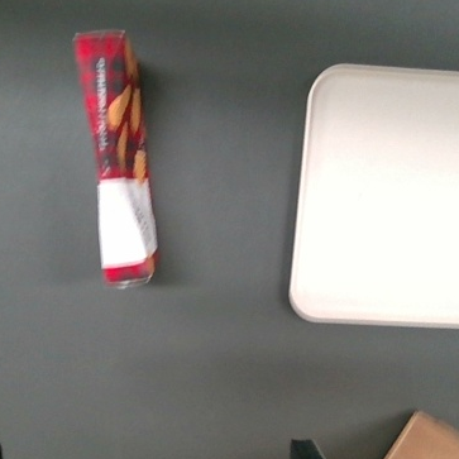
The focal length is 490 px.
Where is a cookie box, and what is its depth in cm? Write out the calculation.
Position in the image: (118, 154)
Endpoints: (102, 30), (134, 285)
Size in the image = √((134 − 102)² + (285 − 30)²) = 257 px
Real size ≈ 21.4 cm
Distance = focal length × real size ÷ size in the image = 490 × 21.4 ÷ 257 = 40.8 cm
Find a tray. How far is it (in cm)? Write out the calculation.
Position in the image: (342, 206)
Endpoints: (433, 326), (446, 72)
Size in the image = √((446 − 433)² + (326 − 72)²) = 254 px
Real size ≈ 27.4 cm
Distance = focal length × real size ÷ size in the image = 490 × 27.4 ÷ 254 = 52.9 cm
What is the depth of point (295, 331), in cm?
55.8
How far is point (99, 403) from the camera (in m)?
0.570
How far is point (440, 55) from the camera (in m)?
0.504
